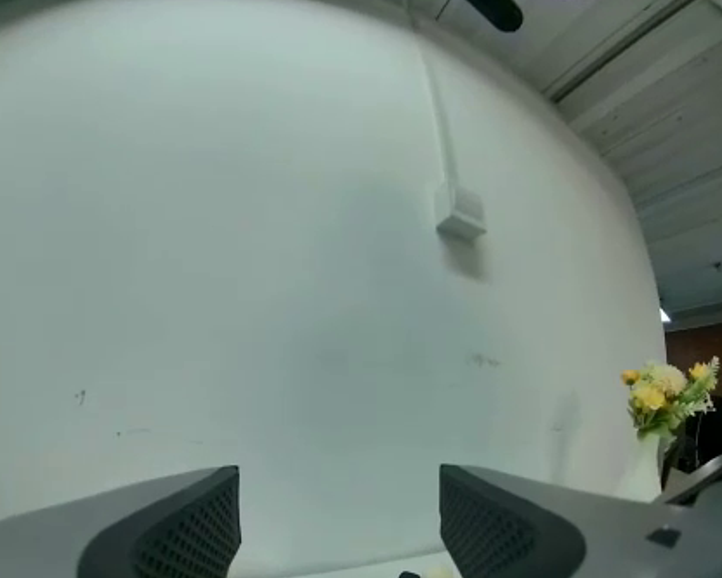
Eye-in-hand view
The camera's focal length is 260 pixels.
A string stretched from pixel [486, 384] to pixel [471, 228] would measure 27 centimeters.
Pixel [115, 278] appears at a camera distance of 25 centimeters.
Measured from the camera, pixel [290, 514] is 23 centimeters away.
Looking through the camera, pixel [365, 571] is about 22 centimeters away.
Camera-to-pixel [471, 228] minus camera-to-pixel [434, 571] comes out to 29 centimeters.
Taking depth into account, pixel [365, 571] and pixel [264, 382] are 29 centimeters apart.
